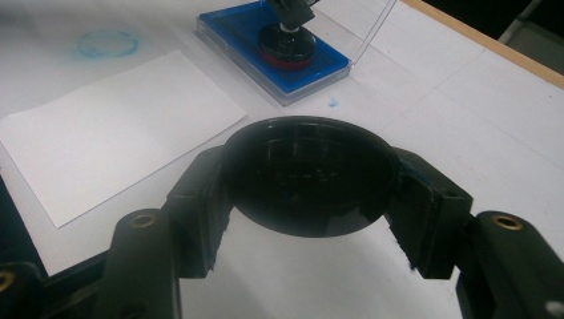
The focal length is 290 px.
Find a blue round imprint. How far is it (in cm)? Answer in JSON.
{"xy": [104, 43], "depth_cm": 26.0}
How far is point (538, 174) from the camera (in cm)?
24.5
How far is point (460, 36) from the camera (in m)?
0.387
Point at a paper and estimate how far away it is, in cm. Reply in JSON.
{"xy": [91, 142], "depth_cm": 19.4}
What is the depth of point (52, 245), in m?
0.152
